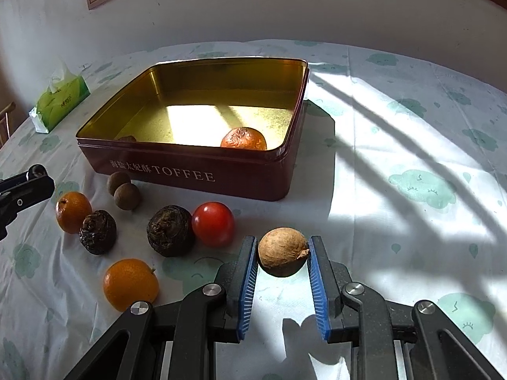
Looking at the red tomato at (213,222) and the wrinkled orange-red fruit at (243,139), the camera sits closer to the red tomato.
The red tomato at (213,222) measures 29 millimeters across.
The round tan longan at (283,251) appears at a camera distance of 106 millimeters.
